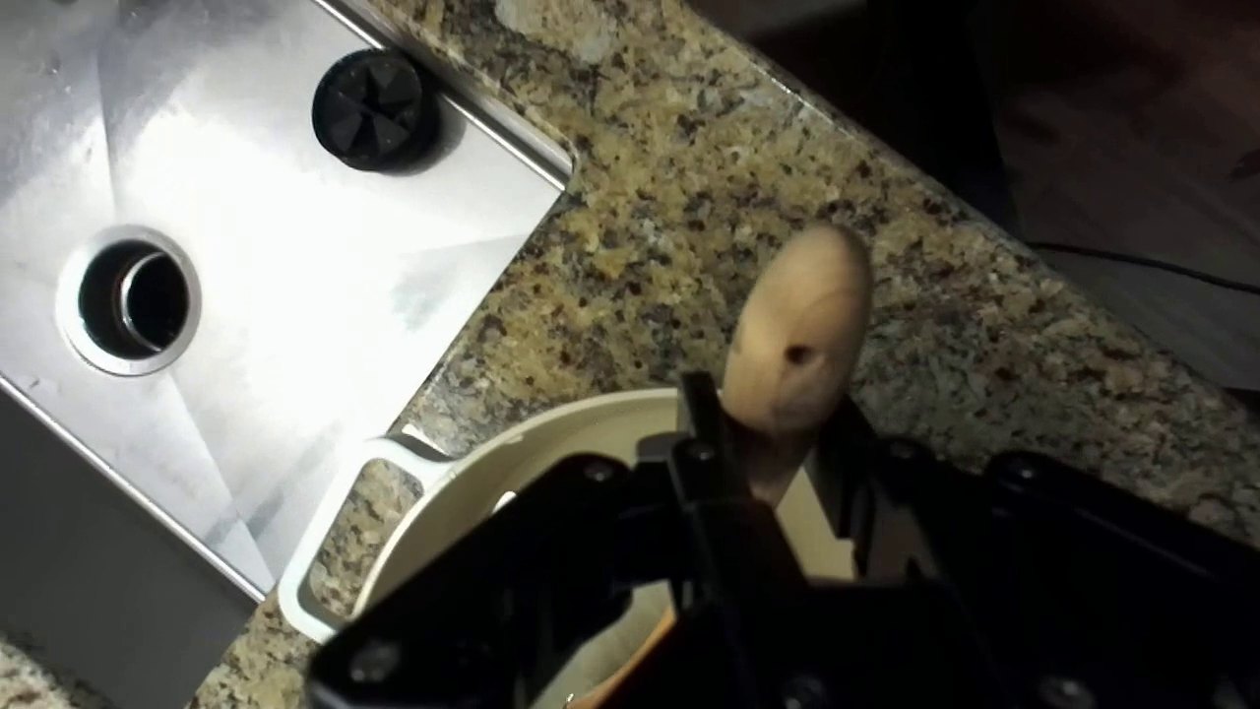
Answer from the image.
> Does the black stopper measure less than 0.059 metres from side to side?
No.
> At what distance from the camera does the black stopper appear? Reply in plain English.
The black stopper is at a depth of 0.494 metres.
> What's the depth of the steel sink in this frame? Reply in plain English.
Judging by eye, the steel sink is 0.535 metres from the camera.
